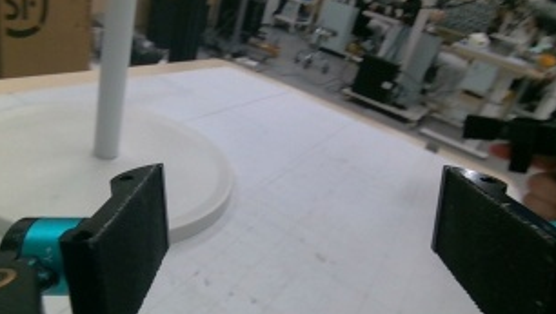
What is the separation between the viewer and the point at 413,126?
324.2 cm

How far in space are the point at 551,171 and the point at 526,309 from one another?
14.73 inches

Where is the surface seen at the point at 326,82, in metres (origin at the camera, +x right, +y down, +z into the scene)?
(0.440, -0.684, 3.683)

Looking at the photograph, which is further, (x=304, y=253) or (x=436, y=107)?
(x=436, y=107)

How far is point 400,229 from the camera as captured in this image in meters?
0.366

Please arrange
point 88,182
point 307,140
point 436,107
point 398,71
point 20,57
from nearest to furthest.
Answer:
point 88,182
point 307,140
point 20,57
point 398,71
point 436,107

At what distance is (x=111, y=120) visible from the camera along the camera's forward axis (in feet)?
0.967

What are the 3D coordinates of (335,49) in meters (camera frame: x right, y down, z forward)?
(0.716, -1.348, 5.048)

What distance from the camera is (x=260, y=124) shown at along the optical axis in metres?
0.503

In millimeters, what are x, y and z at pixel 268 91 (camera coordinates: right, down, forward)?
(-17, -106, 647)

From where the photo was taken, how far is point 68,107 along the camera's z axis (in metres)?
0.364

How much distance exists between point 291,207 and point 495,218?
0.873 ft

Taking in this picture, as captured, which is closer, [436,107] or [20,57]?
[20,57]

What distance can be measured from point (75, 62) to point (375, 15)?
4.042 metres

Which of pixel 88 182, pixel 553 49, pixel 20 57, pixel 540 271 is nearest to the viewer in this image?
pixel 540 271

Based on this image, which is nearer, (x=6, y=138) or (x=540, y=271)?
(x=540, y=271)

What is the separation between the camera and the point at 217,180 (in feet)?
1.070

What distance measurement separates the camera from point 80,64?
6.486 ft

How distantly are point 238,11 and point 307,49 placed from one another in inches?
51.60

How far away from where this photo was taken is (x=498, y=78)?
2.862 m

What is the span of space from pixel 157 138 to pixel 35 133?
3.87 inches

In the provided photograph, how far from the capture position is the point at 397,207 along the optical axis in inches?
15.95

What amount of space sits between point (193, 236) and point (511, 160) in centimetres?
32.0
